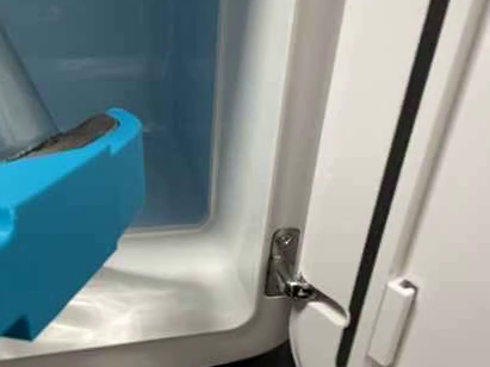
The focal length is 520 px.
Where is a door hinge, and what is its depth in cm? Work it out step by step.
Pixel: (284, 281)
Edges: (290, 296), (298, 230)
Span in pixels = √((298 − 290)² + (296 − 230)²) = 66 px
Physical span ≈ 2.7 cm
Distance from the camera = focal length × physical span ÷ span in pixels = 520 × 2.7 ÷ 66 = 21.3 cm
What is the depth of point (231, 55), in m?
0.24
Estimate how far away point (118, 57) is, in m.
0.37
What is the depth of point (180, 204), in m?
0.31
